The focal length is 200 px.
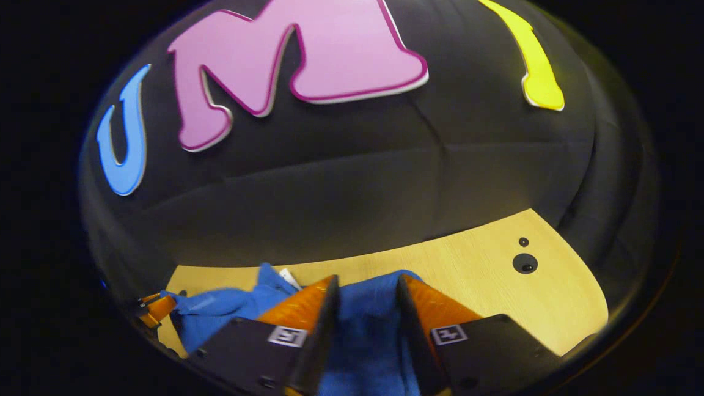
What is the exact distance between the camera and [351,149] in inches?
9.04

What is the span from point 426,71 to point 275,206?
0.946ft

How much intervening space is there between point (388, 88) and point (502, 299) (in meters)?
0.368

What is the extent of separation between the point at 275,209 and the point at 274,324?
23.9 centimetres

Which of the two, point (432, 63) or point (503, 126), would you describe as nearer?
point (432, 63)

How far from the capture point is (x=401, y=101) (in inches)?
7.42

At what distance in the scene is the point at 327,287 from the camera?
13.4 cm

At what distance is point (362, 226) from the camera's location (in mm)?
325

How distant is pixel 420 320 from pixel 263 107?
0.255 metres

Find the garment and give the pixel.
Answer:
(366, 337)

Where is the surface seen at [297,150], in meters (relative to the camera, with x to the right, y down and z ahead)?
(-0.066, -0.066, 0.226)

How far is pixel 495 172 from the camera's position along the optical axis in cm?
25.8

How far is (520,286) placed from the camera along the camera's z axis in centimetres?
20.0

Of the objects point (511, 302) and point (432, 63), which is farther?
point (511, 302)

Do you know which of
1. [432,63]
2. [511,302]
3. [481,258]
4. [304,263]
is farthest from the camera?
[304,263]

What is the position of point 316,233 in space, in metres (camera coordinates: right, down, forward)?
(-0.061, 0.068, 0.330)

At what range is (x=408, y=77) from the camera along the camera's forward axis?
0.545 feet

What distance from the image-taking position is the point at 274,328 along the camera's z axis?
2.64 inches
